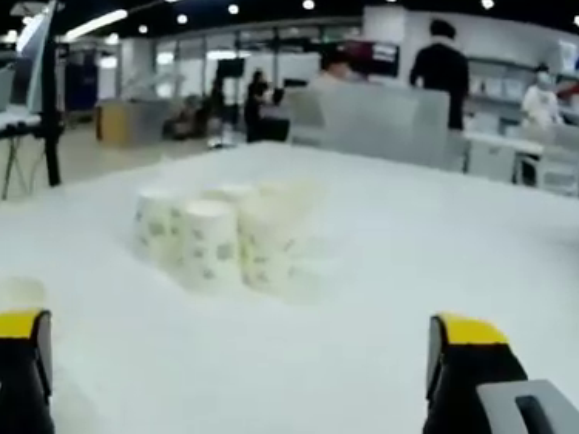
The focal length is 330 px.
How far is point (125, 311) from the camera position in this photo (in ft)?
0.87

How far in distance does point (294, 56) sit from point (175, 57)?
2.06 metres

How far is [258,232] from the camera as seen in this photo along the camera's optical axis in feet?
1.00

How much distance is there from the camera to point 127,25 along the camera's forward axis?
4.63 meters

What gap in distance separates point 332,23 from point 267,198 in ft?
18.21

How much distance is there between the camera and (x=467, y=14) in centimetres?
373.4

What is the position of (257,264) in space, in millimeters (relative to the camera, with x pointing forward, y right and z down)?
(322, -31, 48)

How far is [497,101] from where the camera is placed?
3852mm

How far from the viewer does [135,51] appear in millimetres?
4598

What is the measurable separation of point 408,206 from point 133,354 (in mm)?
555

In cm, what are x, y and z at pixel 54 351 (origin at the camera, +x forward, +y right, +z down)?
(19.6, -17.8, 11.6)

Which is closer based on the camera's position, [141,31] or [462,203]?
[462,203]

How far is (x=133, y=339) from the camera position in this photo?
236 millimetres

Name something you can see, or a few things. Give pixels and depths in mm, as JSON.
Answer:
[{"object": "lone cup", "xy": [19, 292], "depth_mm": 147}]

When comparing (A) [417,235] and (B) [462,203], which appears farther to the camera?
(B) [462,203]

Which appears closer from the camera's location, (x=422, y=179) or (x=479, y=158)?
(x=422, y=179)

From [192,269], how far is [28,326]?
0.23 metres

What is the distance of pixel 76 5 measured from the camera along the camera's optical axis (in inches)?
145.54
